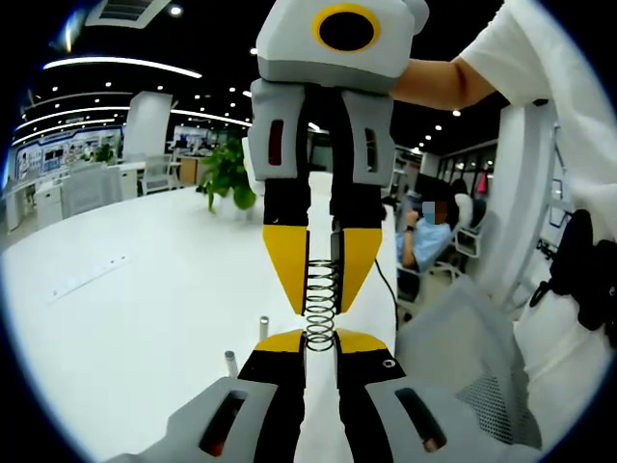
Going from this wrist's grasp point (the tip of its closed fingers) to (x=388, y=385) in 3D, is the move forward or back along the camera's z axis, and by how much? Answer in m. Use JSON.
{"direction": "back", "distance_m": 0.064}

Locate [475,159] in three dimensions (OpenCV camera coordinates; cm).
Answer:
(374.4, -177.5, 349.7)

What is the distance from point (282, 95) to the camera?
93 millimetres

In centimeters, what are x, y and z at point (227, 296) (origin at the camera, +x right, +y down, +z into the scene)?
(-16.8, 11.5, 34.5)

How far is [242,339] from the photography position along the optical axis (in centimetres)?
26.7

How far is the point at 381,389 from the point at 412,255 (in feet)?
3.441

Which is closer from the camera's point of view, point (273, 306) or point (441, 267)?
point (273, 306)

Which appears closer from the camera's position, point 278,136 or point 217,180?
point 278,136

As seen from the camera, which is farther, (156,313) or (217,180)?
(217,180)

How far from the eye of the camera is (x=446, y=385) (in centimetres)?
17.6

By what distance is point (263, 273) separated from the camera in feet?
1.458

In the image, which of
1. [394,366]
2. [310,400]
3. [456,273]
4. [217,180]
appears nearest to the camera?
[394,366]

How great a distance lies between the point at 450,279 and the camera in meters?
2.203

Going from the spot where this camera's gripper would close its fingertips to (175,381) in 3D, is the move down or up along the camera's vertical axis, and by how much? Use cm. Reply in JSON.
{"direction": "down", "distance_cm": 12.7}

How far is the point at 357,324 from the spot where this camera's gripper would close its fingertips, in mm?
262

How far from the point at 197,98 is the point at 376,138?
21.822 ft

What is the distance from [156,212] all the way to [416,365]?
0.934 meters

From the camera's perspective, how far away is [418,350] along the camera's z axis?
0.267 m

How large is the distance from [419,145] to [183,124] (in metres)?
7.066

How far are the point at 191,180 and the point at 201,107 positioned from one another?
289.3cm

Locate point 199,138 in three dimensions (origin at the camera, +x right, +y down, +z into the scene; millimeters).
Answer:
(-3589, -2943, 4983)

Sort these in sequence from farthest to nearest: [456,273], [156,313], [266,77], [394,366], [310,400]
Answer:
[456,273]
[156,313]
[310,400]
[266,77]
[394,366]

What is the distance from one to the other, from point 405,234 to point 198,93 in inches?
239.48

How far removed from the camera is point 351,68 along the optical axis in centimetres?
7.9

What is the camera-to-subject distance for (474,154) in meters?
3.542

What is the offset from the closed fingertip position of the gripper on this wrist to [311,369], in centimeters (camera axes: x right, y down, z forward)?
(-1.0, 13.0, 12.5)

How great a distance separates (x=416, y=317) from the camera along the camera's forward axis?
320 millimetres
